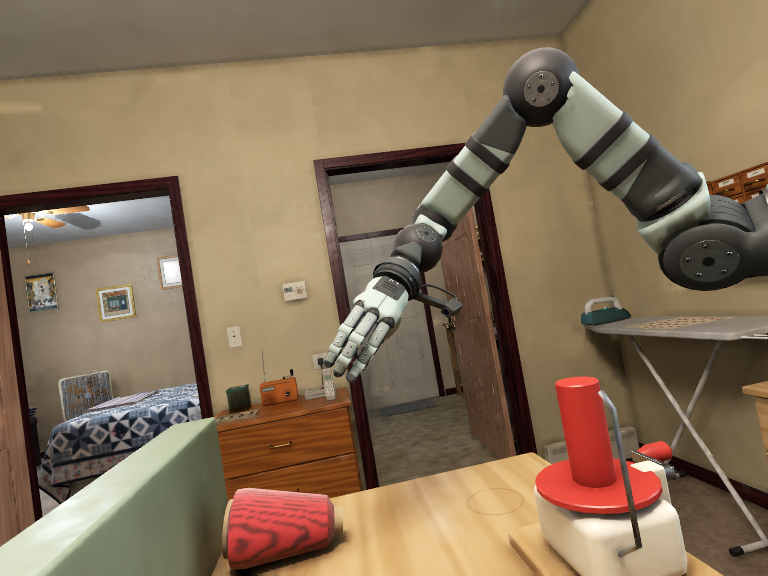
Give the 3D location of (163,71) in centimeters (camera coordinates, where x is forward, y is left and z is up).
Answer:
(247.1, 126.5, 124.2)

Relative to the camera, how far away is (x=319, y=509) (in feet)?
1.600

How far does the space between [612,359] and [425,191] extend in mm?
3249

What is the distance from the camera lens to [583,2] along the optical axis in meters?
2.523

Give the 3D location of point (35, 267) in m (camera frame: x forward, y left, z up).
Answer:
(5.647, 4.569, 0.269)

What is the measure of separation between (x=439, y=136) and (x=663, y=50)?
3.890 feet

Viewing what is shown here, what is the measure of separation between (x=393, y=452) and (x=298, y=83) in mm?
2784

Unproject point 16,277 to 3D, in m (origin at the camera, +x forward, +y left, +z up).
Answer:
(5.609, 4.785, 0.137)

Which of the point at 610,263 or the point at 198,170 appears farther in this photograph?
the point at 610,263

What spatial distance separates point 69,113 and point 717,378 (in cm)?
364.8

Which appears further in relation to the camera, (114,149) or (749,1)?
(114,149)

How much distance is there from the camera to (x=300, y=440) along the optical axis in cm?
202.8

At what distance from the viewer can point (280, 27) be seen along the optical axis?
2.303m

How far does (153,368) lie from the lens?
575.9 centimetres

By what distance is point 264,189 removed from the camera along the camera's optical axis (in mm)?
2503

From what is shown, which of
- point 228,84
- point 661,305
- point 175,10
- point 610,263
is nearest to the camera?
point 175,10

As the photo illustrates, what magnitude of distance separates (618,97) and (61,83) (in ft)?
10.200

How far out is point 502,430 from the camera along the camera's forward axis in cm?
281.5

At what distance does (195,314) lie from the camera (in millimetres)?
2391

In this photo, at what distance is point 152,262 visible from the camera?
19.188ft

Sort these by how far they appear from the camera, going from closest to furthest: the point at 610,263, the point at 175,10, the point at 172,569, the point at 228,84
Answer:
1. the point at 172,569
2. the point at 175,10
3. the point at 228,84
4. the point at 610,263

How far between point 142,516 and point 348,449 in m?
1.797

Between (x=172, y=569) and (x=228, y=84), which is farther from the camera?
(x=228, y=84)
